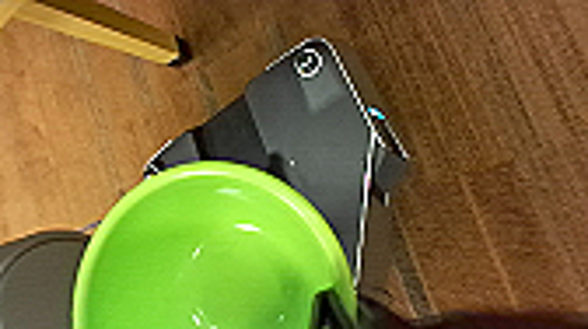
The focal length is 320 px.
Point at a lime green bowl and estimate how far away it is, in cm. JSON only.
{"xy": [211, 253], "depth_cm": 18.7}
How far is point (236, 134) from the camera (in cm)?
76.2
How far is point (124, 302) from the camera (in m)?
0.166
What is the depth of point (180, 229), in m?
0.186
